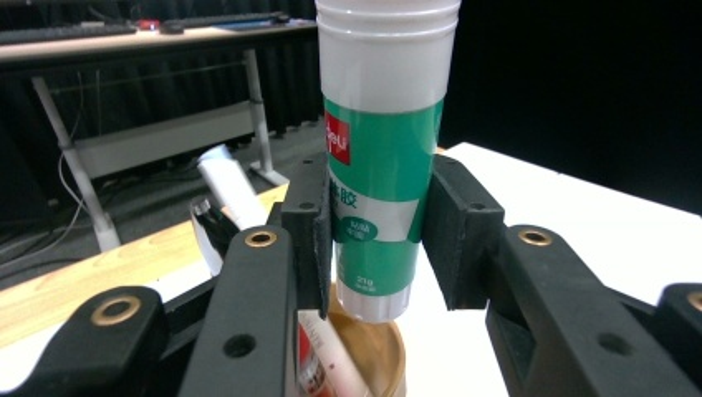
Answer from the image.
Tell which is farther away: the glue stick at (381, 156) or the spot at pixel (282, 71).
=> spot at pixel (282, 71)
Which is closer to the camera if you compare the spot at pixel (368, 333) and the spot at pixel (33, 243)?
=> spot at pixel (368, 333)
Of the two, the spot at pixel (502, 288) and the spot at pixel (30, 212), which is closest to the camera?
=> spot at pixel (502, 288)
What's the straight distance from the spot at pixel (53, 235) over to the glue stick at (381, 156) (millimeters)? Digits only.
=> 1869
